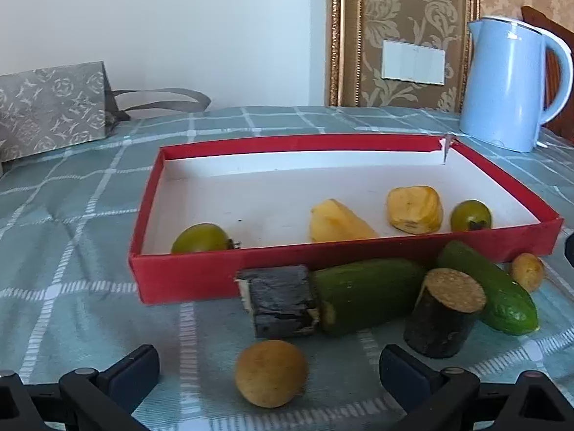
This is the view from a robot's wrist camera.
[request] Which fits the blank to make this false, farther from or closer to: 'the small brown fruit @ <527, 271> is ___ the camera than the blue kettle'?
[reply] farther from
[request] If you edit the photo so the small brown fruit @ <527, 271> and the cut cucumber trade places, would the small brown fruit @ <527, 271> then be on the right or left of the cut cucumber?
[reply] left
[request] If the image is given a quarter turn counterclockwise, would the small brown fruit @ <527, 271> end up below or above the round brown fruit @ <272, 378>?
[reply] above
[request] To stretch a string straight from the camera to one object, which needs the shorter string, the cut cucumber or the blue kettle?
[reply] the cut cucumber
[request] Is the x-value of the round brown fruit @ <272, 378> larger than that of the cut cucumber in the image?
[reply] no
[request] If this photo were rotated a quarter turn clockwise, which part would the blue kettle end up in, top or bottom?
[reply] bottom
